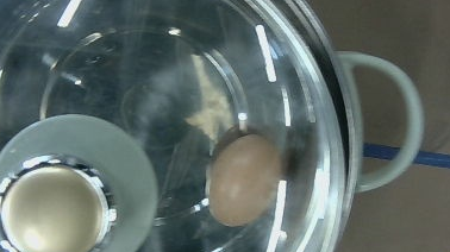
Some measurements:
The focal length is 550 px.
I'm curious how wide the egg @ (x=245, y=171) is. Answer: 4.0 centimetres.
